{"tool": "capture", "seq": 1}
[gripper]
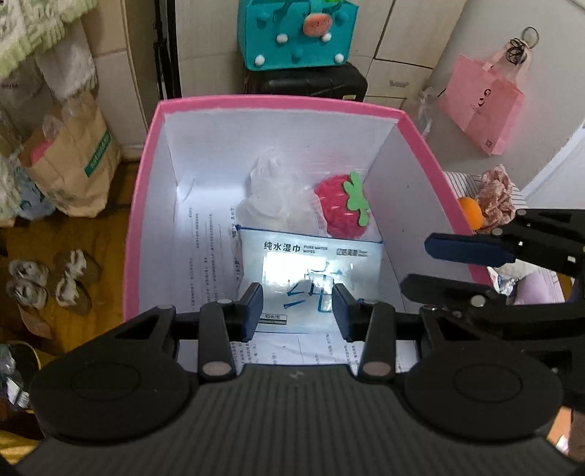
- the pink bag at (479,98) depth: 719 millimetres
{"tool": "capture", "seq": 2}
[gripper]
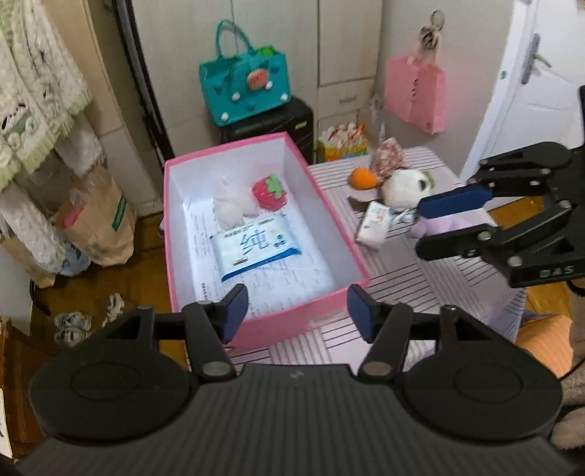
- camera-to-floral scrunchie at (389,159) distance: 495 millimetres
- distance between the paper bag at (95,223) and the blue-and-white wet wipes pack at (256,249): 794 millimetres
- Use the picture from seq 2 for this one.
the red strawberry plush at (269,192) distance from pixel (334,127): 1059 millimetres
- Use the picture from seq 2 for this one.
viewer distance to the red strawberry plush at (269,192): 447 millimetres
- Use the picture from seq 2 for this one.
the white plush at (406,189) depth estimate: 421 millimetres
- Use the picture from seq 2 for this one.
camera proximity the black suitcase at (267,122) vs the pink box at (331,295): the pink box
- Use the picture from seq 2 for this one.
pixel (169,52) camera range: 732 millimetres
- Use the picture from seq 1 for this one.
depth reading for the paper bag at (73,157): 580 millimetres
